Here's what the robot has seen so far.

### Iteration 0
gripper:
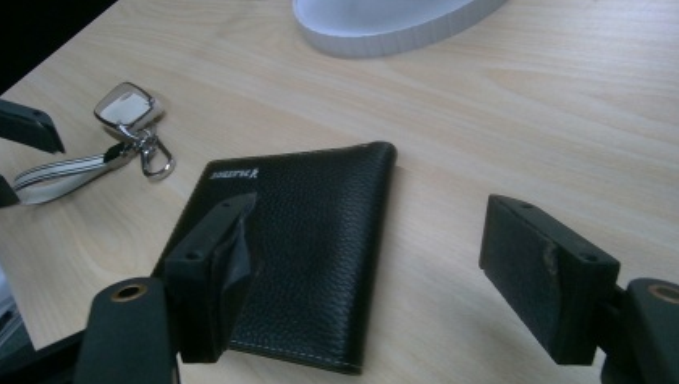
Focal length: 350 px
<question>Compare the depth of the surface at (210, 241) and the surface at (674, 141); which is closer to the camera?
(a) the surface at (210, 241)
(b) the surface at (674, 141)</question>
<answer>a</answer>
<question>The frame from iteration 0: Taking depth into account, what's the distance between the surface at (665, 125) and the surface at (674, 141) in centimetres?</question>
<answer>0.8 cm</answer>
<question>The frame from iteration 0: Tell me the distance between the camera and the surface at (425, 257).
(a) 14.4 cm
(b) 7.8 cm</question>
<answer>a</answer>

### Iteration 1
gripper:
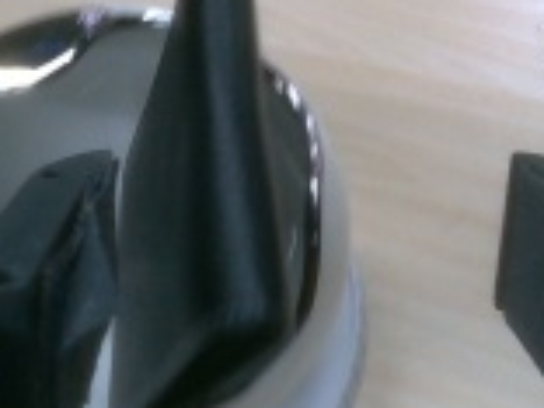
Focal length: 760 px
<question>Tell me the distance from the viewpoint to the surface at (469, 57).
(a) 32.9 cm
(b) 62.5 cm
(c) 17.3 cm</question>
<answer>a</answer>
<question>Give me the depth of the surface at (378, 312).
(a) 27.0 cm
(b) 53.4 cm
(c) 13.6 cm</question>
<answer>a</answer>
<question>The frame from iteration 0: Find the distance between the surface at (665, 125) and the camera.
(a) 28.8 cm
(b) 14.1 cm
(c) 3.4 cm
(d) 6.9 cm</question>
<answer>b</answer>
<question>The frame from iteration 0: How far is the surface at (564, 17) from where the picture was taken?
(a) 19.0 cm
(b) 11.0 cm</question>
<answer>a</answer>
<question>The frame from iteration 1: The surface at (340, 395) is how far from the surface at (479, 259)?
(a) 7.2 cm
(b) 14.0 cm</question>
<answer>a</answer>
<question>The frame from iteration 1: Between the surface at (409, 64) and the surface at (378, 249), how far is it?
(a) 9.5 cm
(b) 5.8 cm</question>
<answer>a</answer>
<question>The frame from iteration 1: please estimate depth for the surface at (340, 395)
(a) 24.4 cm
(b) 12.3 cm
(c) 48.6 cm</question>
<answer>a</answer>
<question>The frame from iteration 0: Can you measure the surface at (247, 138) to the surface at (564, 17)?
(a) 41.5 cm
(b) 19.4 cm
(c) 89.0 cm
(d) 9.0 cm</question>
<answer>b</answer>
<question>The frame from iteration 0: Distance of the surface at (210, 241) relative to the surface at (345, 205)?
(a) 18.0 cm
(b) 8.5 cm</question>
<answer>b</answer>
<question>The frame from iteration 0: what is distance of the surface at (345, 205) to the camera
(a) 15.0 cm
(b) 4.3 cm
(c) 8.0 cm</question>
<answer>a</answer>
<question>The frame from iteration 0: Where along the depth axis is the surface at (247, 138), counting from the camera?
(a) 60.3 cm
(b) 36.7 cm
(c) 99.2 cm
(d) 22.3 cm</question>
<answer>d</answer>
